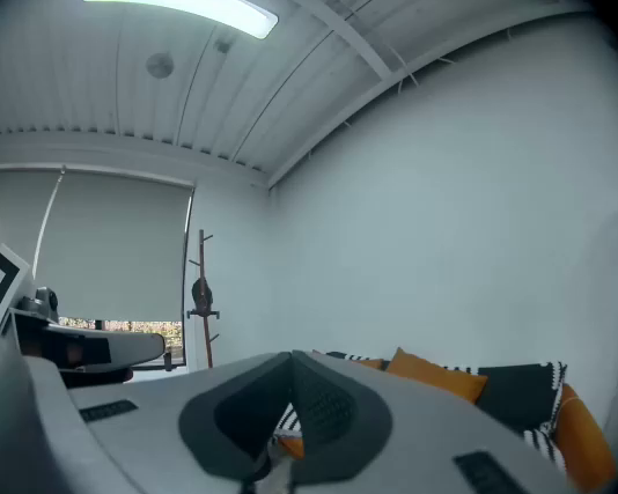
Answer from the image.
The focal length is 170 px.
pixel 310,253 range from camera (feet) = 5.5
depth at pixel 258,201 (feet) = 7.4
range pixel 309,260 to pixel 438,201 (feet) = 3.7
pixel 191,215 camera depth (feet) = 5.3
